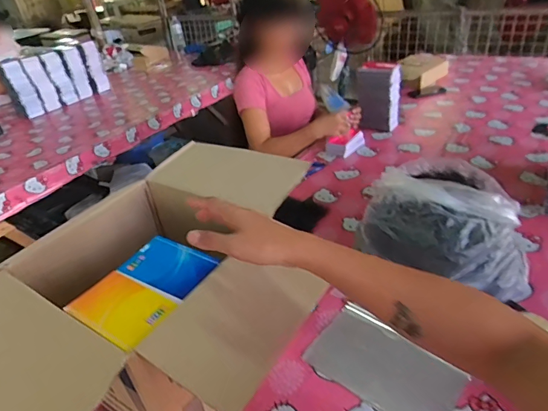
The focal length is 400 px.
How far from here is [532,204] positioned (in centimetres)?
111.9

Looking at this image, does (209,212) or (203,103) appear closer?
(209,212)

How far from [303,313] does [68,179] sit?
1.532 m

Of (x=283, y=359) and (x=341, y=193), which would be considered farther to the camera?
(x=341, y=193)

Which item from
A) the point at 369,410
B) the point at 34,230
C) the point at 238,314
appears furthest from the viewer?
the point at 34,230

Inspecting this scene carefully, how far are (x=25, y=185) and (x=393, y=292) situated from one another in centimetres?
162.0

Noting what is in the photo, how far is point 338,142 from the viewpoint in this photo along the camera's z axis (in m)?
1.394

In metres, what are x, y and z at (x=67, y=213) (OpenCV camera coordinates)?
(-1.270, 0.047, 2.493)

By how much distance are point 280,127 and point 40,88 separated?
5.388 ft

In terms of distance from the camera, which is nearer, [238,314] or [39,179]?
[238,314]

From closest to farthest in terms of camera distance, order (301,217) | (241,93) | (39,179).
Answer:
(301,217), (241,93), (39,179)

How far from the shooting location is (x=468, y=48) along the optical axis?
2.528m

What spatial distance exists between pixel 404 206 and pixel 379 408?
38.7cm

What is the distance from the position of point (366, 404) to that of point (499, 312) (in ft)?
1.293

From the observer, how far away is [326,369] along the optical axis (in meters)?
0.741

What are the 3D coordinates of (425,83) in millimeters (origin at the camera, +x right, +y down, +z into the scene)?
(780, -629, 2064)

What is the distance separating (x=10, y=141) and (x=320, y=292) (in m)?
2.063

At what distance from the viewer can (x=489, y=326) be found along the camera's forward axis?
0.357 m

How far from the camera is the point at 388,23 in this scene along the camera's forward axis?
8.398 ft

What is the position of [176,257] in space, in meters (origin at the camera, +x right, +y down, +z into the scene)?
(-0.140, 0.075, 0.579)

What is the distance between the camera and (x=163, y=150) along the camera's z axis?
2599mm

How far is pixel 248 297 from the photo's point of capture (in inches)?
20.13

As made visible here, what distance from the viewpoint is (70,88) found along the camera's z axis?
2458 millimetres
